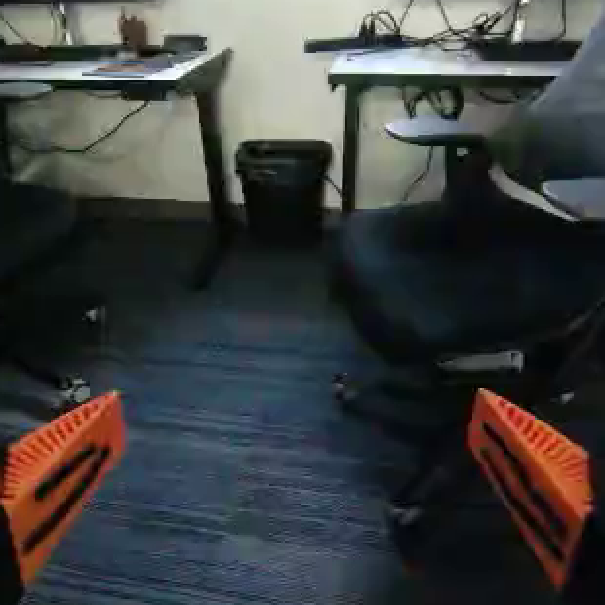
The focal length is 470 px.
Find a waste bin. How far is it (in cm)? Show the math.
Pixel: (287, 192)
Endpoints: (282, 139), (282, 246)
Apparent span = 246 - 139 = 107 px
Physical span: about 43.2 cm
Distance = focal length * physical span / apparent span = 470 * 43.2 / 107 = 189.8 cm
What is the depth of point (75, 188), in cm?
225.8
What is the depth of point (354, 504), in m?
1.048
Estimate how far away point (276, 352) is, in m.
1.463
